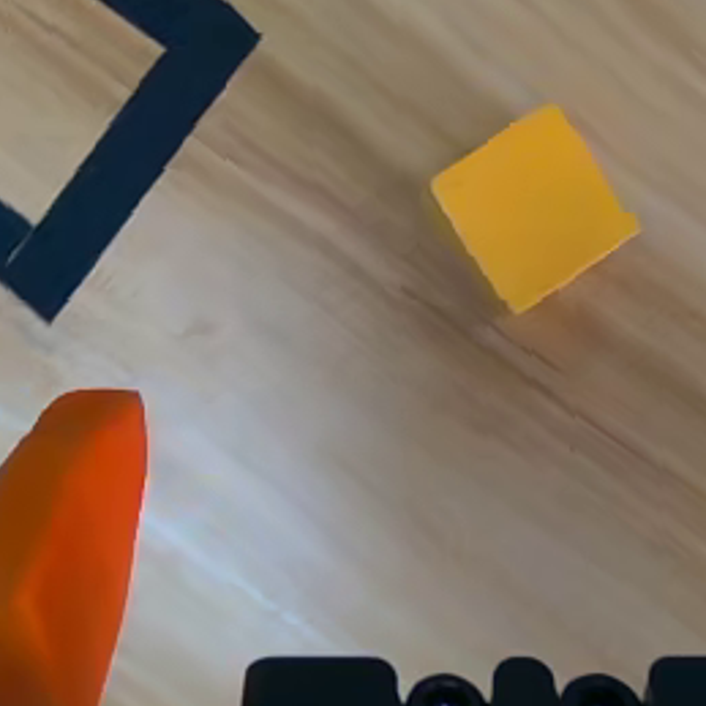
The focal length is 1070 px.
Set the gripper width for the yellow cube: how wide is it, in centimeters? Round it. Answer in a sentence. A gripper closing on the yellow cube needs an opening of about 4 cm.
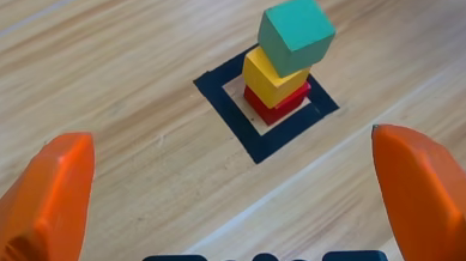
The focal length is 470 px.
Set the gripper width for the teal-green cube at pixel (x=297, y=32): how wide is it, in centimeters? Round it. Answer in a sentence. A gripper closing on the teal-green cube at pixel (x=297, y=32) needs an opening of about 5 cm.
